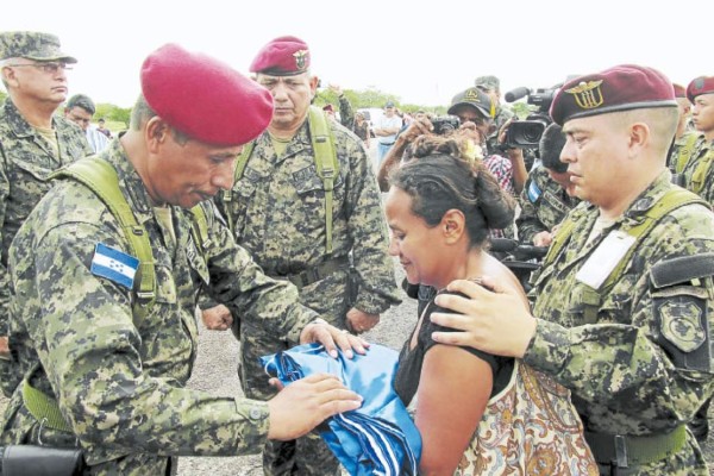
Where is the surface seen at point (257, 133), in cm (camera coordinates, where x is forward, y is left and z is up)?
(188, 32, 33)

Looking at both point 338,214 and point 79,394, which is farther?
point 338,214

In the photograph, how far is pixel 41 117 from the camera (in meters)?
4.29

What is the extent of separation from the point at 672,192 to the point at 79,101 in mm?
9367

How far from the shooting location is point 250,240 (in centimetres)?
335

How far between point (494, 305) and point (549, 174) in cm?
280

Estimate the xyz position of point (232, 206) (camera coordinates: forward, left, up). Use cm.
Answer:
(342, 72, 18)

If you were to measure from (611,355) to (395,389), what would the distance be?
2.05ft

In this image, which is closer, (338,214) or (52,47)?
(338,214)

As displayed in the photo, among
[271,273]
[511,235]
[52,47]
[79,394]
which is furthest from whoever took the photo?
[511,235]

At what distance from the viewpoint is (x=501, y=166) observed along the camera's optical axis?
513cm

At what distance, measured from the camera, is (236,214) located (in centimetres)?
343

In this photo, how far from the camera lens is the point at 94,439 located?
1523 mm

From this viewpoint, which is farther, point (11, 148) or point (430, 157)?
point (11, 148)

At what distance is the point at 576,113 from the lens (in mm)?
2084

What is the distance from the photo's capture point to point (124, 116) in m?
41.2

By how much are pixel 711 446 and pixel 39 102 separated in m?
5.24

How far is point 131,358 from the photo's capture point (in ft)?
5.13

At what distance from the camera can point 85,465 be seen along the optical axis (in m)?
1.75

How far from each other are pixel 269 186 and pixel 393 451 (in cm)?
211

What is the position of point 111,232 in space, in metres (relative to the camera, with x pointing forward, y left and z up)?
(1.69, 0.70, 0.02)

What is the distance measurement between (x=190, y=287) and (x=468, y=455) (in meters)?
1.10

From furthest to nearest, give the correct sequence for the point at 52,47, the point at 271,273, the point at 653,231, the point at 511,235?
the point at 511,235, the point at 52,47, the point at 271,273, the point at 653,231
